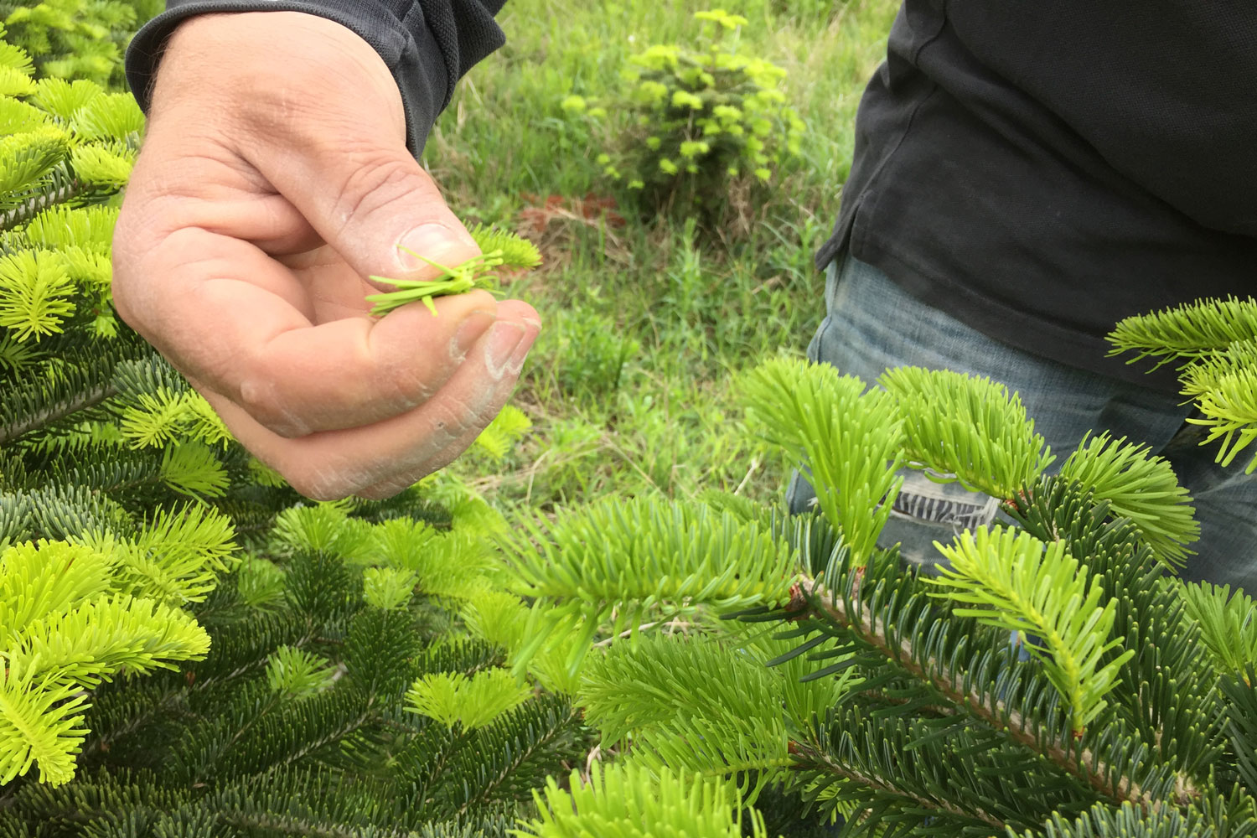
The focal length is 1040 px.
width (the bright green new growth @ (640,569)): 3.6 cm
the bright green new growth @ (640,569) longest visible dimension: 7.8 cm
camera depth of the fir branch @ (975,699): 31.2 cm
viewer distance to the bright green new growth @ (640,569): 28.5 cm
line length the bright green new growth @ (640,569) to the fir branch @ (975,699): 11.3 cm
